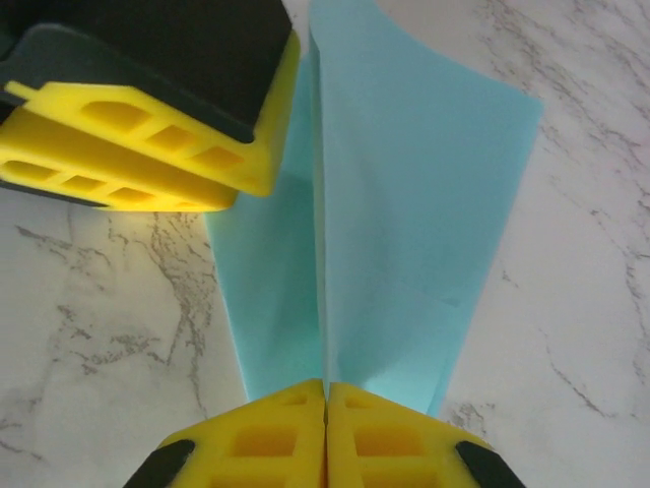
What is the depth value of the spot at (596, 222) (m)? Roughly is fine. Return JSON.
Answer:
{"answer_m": 0.15}
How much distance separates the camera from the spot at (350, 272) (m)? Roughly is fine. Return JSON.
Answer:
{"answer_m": 0.12}
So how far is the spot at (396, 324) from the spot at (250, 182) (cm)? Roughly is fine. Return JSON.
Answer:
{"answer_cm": 6}
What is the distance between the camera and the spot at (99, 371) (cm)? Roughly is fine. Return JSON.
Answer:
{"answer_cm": 10}
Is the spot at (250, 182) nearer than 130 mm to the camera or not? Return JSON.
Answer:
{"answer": true}
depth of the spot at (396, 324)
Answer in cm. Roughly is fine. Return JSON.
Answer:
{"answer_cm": 12}
